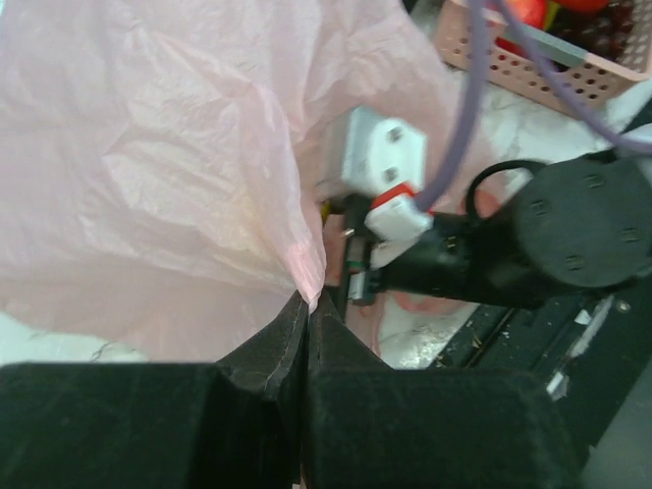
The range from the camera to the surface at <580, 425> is 35.3 cm.
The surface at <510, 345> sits 36.7 cm from the camera.
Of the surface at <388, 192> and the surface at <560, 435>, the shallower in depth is the surface at <560, 435>.
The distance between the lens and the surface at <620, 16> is 40.2 cm.
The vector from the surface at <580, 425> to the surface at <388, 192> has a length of 32.8 cm.
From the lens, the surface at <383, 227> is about 17.9 cm away.
